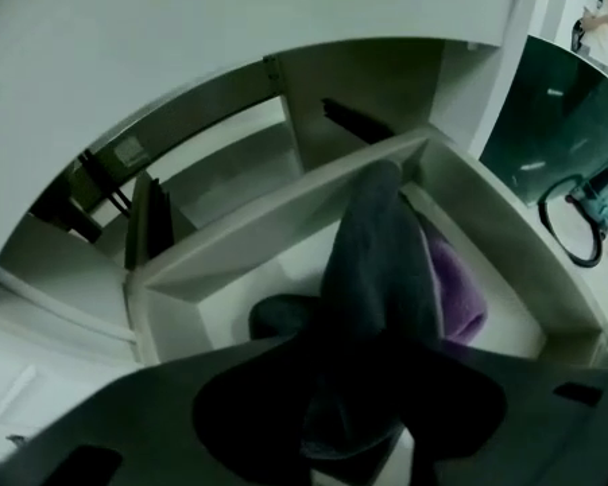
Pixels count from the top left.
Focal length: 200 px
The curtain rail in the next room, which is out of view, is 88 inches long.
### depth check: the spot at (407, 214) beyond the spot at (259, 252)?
No.

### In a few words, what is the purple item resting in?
An open, pale drawer

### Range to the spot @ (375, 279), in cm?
10.7 cm.

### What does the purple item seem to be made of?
It seems to be made of soft fabric.

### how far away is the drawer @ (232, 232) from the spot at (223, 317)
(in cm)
6.8 cm.

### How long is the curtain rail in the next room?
The curtain rail is 88 inches long.

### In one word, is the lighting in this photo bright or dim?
Dim

